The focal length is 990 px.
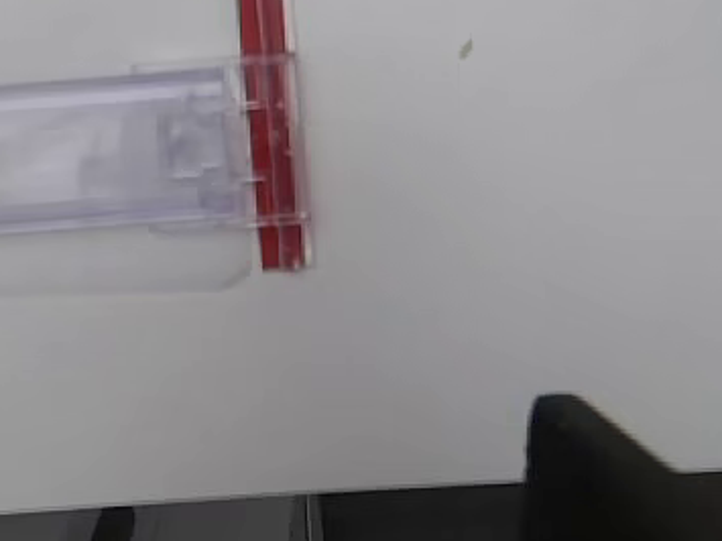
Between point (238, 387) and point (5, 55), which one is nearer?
point (5, 55)

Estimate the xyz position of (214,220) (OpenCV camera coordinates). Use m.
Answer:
(-0.033, -0.011, 0.225)

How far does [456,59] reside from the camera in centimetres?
22.0

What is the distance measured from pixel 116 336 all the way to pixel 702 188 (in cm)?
13.8

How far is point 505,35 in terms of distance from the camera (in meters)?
0.220

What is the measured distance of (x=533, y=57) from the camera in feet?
0.727

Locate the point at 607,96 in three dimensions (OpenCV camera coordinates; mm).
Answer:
(54, -39, 225)

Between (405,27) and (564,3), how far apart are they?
3.4 centimetres

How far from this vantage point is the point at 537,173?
0.749 ft

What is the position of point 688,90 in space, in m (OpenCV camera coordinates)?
(0.071, -0.040, 0.226)

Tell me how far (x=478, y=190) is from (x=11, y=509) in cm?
13.6

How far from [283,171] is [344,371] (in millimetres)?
50

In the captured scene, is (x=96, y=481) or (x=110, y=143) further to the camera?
(x=96, y=481)

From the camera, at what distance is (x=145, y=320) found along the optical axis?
231mm

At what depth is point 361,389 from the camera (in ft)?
0.783

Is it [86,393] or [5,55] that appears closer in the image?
[5,55]

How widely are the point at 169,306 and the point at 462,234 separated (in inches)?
2.75

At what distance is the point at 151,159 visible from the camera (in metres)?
0.220

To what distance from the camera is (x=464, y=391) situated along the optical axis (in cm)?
24.1

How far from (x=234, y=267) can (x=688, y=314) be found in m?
0.104

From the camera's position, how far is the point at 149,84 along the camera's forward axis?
0.216m
